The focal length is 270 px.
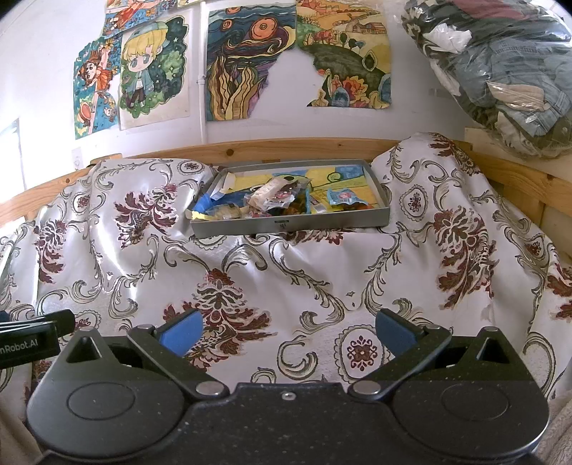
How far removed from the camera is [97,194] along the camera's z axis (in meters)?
0.450

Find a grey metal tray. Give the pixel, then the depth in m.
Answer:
(286, 225), 0.447 m

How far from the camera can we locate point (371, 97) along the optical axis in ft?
2.096

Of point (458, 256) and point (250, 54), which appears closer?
point (458, 256)

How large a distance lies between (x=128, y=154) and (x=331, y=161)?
25.55 inches

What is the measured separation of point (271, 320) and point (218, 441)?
1.051ft

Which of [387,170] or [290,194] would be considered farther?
[387,170]

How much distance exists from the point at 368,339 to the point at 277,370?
0.357ft

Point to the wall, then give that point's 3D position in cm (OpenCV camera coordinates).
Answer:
(296, 60), at (2.1, -51.0, 60.8)

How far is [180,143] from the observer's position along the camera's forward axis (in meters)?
0.716

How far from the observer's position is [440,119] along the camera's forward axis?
641 millimetres

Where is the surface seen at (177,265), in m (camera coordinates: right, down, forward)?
(-0.175, 0.030, 0.394)

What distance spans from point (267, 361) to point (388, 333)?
19.9 centimetres

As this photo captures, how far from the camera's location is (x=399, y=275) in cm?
35.9

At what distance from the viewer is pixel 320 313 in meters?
0.353

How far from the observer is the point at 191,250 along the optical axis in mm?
379

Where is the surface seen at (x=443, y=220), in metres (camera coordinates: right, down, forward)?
(0.231, -0.040, 0.352)

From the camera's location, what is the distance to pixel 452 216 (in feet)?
1.123

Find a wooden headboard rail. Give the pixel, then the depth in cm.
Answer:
(321,146), 64.5 cm

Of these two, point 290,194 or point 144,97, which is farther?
point 144,97
